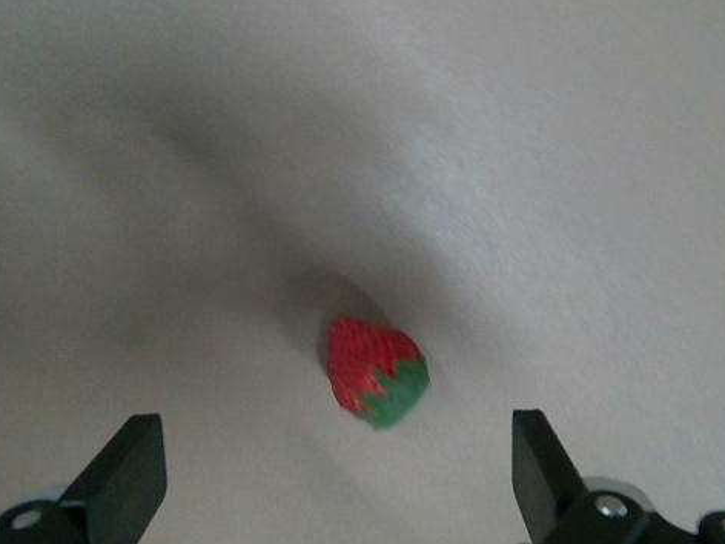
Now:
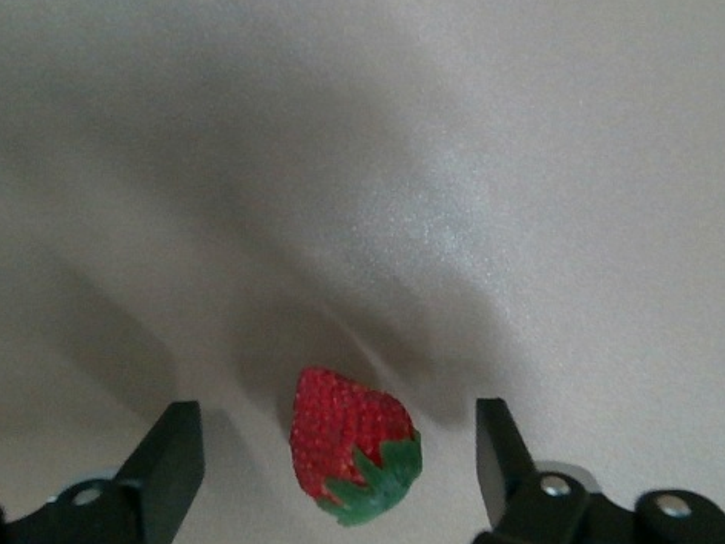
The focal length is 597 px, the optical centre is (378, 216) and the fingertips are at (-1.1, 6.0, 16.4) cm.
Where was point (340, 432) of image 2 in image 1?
[363, 359]
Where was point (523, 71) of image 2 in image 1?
[491, 73]
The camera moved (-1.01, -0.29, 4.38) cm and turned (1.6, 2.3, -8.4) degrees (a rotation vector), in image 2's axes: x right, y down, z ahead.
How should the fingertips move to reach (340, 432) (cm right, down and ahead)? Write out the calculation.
Same point in image 1: (363, 359)
Lens distortion: small
With the camera's turn undone = (363, 359) rotated by (-1.6, -2.3, 8.4) degrees = (317, 372)
Shift in y = 372 − 432 = -60 px
Pixels from centre = 372 − 216 = 156 px
Depth = (focal length × move down − pixels from centre × move ahead) ÷ shift = (597 × (-0.29) − 156 × 4.38) ÷ (-60) = (-173.13 − 683.28) ÷ (-60) = -856.41 ÷ (-60) = 14.3 cm
Right of the camera = (x − centre x) × depth ÷ focal length = (340 − 378) × 14.3 ÷ 597 = -0.9 cm
Down from the camera = (y − centre y) × depth ÷ focal length = (432 − 216) × 14.3 ÷ 597 = 5.2 cm
From the fingertips = (right, down, depth) − fingertips = (-0.9, 5.2, 14.3) − (-1.1, 6.0, 16.4) = (0.2, -0.8, -2.1) cm
Between the fingers? yes
